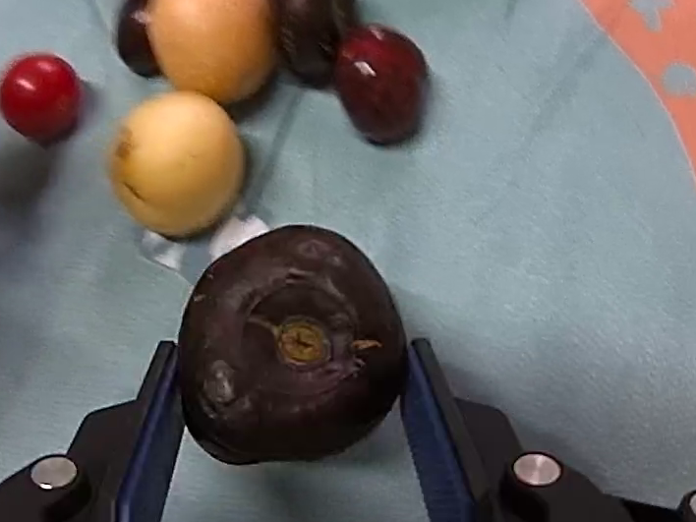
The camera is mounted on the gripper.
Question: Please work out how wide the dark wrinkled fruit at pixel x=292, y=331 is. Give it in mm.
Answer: 43 millimeters

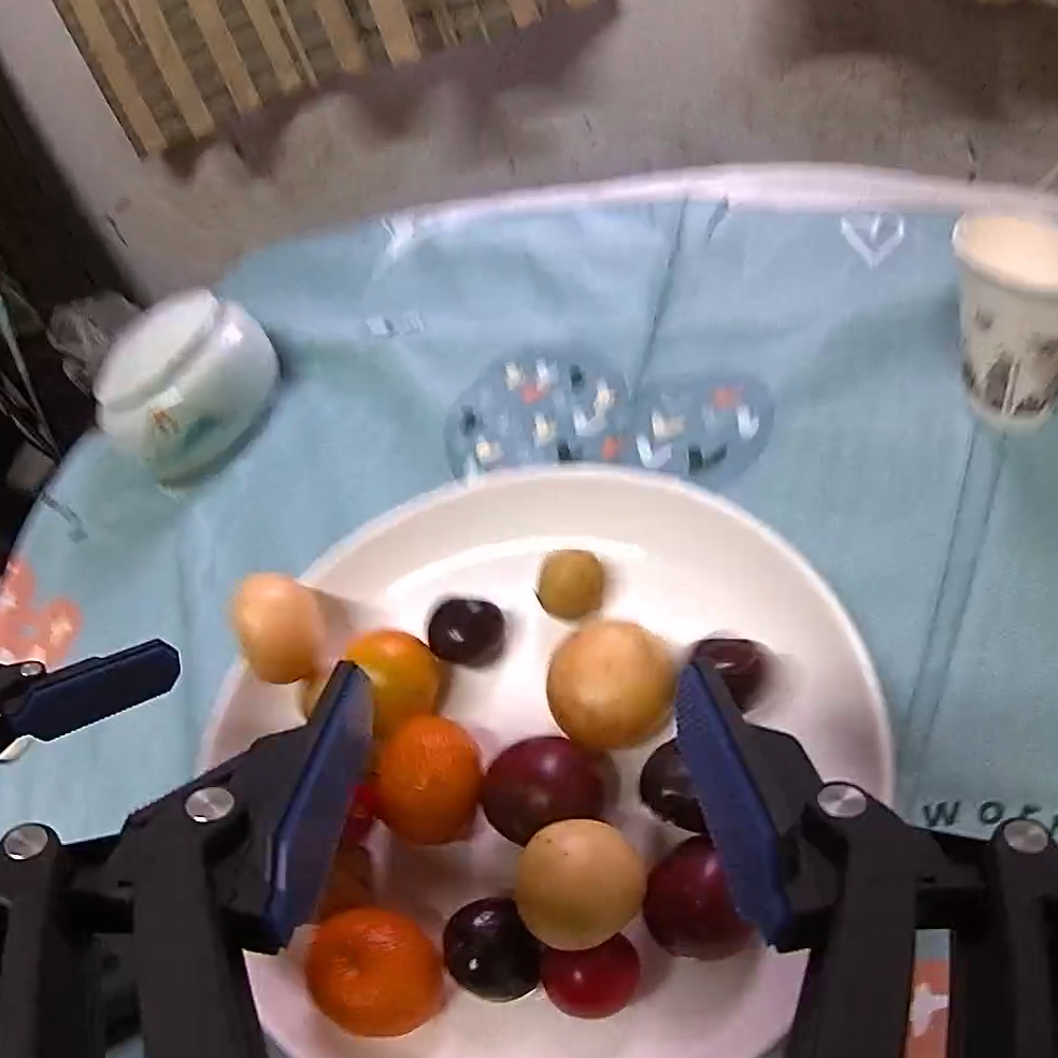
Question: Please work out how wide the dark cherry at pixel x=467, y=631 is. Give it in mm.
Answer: 30 millimeters

